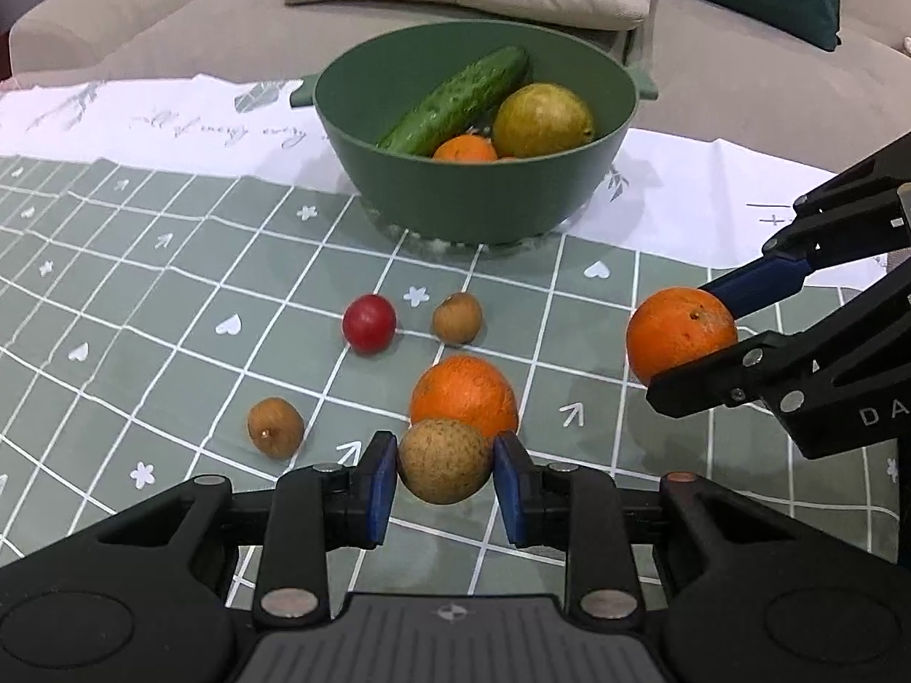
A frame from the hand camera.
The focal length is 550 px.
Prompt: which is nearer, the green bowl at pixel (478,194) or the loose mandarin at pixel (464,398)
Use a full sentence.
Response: From the camera's viewpoint, the closer of the green bowl at pixel (478,194) and the loose mandarin at pixel (464,398) is the loose mandarin.

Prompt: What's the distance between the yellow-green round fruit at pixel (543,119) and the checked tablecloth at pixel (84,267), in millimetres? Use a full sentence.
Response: A string stretched from the yellow-green round fruit at pixel (543,119) to the checked tablecloth at pixel (84,267) would measure 331 mm.

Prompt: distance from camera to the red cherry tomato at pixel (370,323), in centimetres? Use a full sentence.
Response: Measured from the camera, the red cherry tomato at pixel (370,323) is 26.4 cm away.

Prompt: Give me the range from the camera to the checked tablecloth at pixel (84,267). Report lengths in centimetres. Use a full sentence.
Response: The distance from the camera to the checked tablecloth at pixel (84,267) is 32.4 cm.

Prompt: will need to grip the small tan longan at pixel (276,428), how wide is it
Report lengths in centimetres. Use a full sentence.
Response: The real width of the small tan longan at pixel (276,428) is roughly 2.7 cm.

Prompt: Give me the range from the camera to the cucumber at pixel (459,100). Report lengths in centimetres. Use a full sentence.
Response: The cucumber at pixel (459,100) is at a depth of 33.9 cm.

